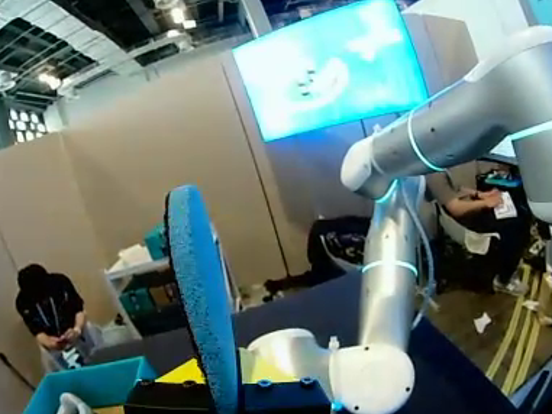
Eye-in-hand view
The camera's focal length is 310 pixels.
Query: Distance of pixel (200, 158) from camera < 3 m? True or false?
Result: True
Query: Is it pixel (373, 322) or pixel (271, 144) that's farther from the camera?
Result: pixel (271, 144)
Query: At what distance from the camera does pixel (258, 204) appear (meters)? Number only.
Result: 2.22
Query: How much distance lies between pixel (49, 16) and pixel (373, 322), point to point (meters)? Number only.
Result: 5.44
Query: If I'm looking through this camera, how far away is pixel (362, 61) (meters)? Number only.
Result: 1.48
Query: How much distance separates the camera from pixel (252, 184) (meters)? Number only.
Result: 2.18
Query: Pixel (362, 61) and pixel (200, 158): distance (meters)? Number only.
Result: 1.29
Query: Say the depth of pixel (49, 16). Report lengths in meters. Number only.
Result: 3.08
